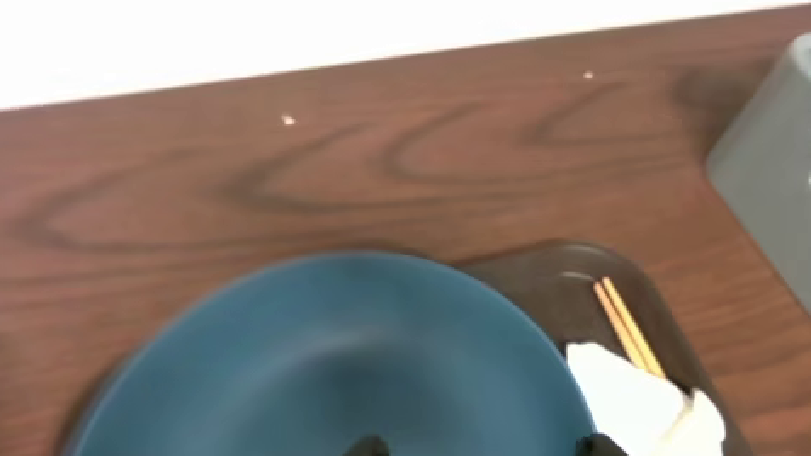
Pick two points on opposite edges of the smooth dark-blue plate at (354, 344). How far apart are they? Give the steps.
True span ≈ 20.0 cm
Edge pixels: (89, 413), (587, 413)
Apparent span = 587 - 89 = 498 px
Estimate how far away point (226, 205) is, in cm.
32.8
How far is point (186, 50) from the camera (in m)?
0.361
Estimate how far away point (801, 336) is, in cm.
32.8
